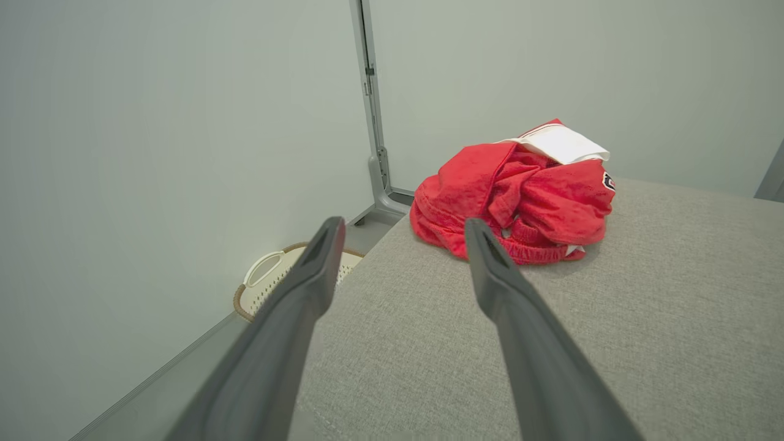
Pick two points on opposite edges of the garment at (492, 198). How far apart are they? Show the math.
Actual size: about 21.3 cm
Edge pixels: (416, 191), (610, 210)
Size in pixels = sqrt((610 - 416)^2 + (210 - 191)^2) = 195 px
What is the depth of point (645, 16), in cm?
54.8
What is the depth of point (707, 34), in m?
0.51
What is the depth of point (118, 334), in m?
0.48
